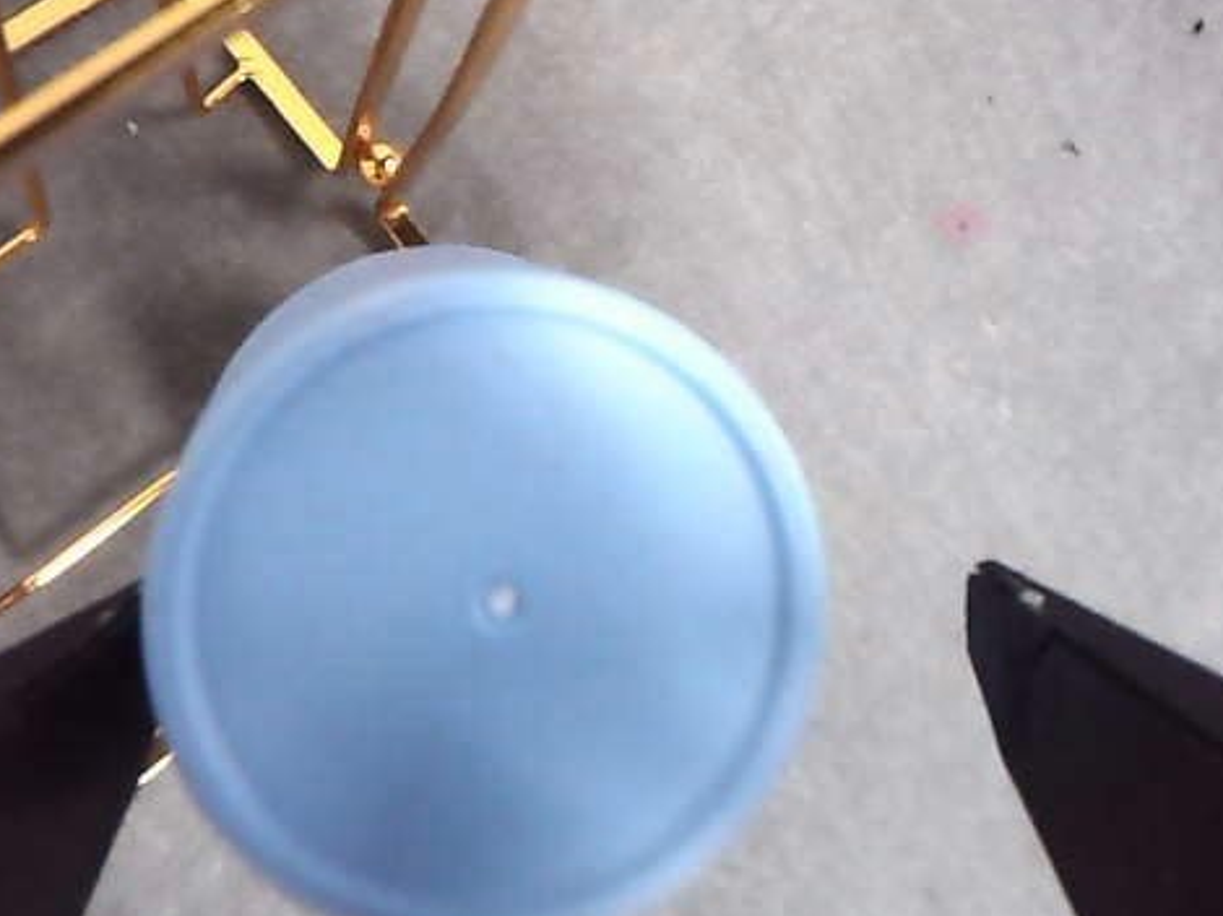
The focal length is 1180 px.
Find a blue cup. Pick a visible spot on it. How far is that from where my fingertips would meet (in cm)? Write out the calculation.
Where the fingertips would meet: pixel (573, 607), depth ≈ 13.3 cm
Blue cup: pixel (487, 581), depth ≈ 9.5 cm
Forward = object depth - fingertip depth = 9.5 - 13.3 = -3.8 cm
Right of the fingertips ≈ -0.7 cm
Down from the fingertips ≈ -1.0 cm
Distance = √(forward² + right² + down²) = √((-3.8)² + (-0.7)² + (-1.0)²) = 4.0 cm
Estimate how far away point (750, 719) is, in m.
0.099
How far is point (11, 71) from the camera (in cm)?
23.0
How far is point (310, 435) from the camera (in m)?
0.092
